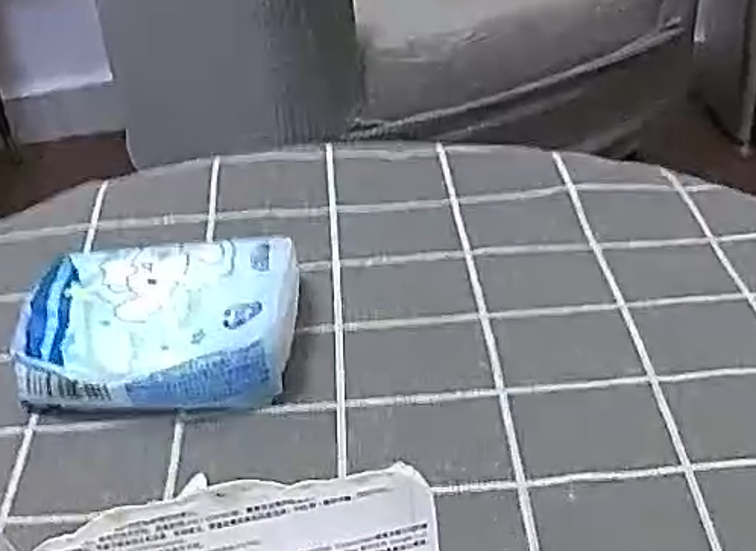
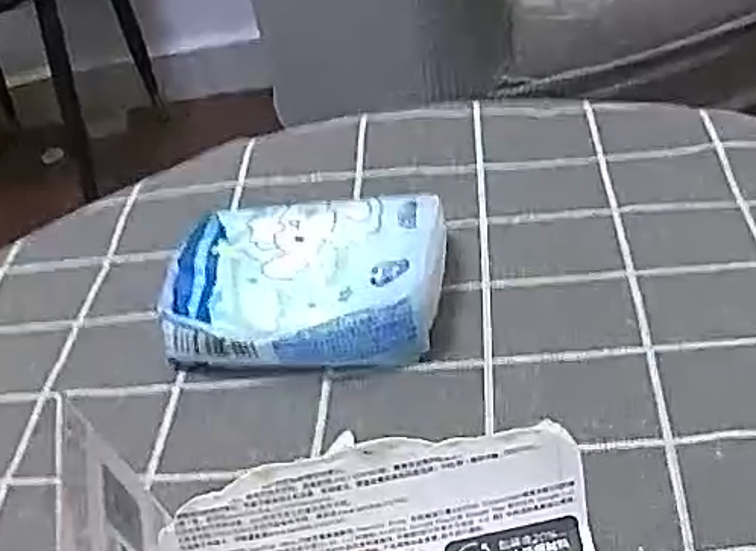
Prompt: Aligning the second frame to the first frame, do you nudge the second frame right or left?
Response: Left.

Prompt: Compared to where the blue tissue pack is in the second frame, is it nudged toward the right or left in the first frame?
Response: Left.

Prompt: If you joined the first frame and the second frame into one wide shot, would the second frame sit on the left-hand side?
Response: Yes.

